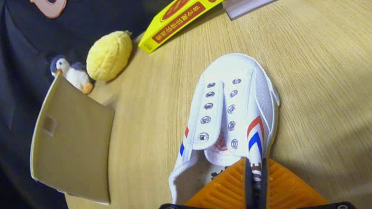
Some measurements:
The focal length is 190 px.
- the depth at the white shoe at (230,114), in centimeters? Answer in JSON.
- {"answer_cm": 17.1}
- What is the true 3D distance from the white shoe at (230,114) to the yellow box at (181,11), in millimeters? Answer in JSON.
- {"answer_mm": 321}
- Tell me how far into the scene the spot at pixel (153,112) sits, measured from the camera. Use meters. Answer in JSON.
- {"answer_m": 0.329}
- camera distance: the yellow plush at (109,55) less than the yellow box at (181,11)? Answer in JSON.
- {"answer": false}
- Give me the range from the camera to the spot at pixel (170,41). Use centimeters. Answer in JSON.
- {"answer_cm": 46.5}
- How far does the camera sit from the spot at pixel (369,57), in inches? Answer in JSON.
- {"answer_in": 5.1}
